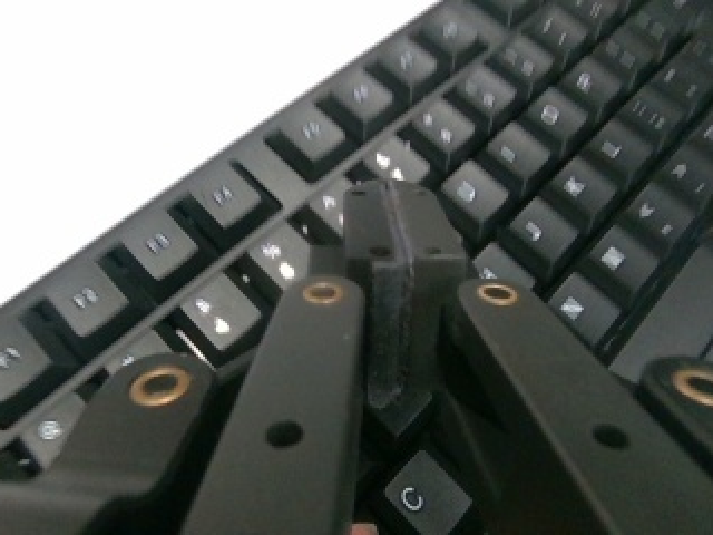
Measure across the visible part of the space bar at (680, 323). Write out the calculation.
Real span ≈ 1.5 cm
Edge pixels: (655, 304), (707, 343)
Span in pixels = √((707 − 655)² + (343 − 304)²) = 65 px
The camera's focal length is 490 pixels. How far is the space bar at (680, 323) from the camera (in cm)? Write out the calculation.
Distance = focal length × real span ÷ span in pixels = 490 × 1.5 ÷ 65 = 11.3 cm
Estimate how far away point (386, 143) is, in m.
0.13
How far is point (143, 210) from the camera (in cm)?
11.4
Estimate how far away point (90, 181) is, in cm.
13.8
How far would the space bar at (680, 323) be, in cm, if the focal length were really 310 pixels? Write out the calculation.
Distance = focal length × real span ÷ span in pixels = 310 × 1.5 ÷ 65 = 7.2 cm
